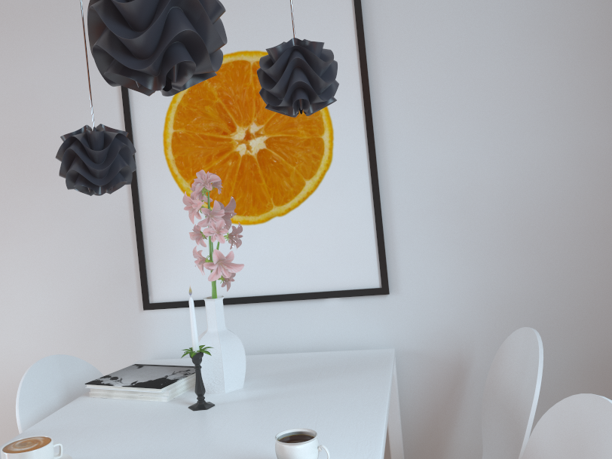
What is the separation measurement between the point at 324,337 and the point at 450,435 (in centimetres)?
47

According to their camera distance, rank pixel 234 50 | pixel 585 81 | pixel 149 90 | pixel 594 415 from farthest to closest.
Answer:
pixel 234 50
pixel 585 81
pixel 149 90
pixel 594 415

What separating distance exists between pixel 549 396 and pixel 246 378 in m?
0.89

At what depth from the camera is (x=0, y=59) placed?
2227 mm

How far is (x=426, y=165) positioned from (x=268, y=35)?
632 mm

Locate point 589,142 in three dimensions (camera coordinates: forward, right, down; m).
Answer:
(1.95, 0.80, -0.25)

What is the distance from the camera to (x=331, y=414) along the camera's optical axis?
1.47 meters

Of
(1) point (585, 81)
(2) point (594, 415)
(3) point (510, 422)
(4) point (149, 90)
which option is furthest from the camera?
(1) point (585, 81)

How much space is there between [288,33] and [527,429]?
4.25 feet

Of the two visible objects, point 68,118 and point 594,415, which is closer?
point 594,415

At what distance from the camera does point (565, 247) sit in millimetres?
1977

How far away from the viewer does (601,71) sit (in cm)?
193

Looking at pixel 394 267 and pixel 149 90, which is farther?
pixel 394 267

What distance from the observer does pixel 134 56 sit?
1.35 meters

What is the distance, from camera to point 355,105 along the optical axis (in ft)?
6.68

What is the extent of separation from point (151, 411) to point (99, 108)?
3.51 ft

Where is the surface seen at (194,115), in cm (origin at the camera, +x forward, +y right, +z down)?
(212, -36, -37)

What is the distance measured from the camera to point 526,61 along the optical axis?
1.96m

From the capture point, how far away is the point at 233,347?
1.72 metres

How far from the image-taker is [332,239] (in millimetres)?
2072

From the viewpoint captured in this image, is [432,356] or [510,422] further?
[432,356]

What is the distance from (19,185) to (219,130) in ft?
2.43

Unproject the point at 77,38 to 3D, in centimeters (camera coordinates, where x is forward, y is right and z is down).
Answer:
(218, -77, -64)
